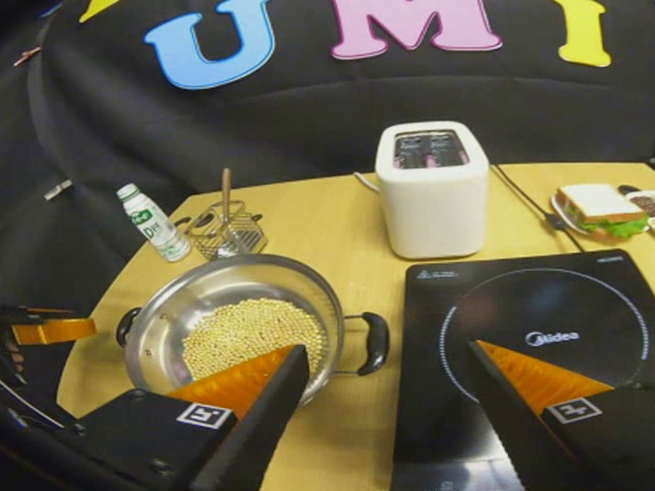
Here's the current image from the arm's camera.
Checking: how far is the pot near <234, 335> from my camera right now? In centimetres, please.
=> About 33.8 cm.
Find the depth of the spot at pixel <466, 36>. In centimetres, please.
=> About 43.7 cm.
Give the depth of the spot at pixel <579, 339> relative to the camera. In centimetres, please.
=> About 17.9 cm.
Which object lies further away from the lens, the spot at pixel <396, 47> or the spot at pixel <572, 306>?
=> The spot at pixel <396, 47>.
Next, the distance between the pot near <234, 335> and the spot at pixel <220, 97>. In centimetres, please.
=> About 69.9 cm.
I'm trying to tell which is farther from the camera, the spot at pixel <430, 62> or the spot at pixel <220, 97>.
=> The spot at pixel <220, 97>.
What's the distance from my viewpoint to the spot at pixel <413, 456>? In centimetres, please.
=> About 15.6 cm.
